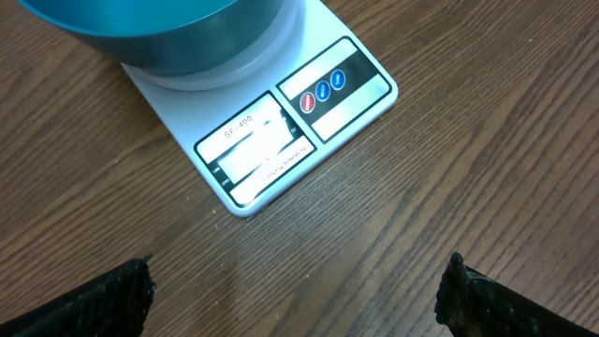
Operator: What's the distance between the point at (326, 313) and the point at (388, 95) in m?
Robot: 0.158 m
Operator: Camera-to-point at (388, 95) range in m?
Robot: 0.222 m
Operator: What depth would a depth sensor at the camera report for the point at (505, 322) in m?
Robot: 0.067 m
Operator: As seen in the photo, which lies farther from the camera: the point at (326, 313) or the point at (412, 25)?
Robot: the point at (412, 25)
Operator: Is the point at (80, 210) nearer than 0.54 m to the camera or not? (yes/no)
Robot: yes
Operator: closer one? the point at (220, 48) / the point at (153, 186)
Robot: the point at (220, 48)
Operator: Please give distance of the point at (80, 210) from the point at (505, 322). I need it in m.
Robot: 0.259 m
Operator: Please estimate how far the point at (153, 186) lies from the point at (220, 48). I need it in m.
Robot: 0.116 m
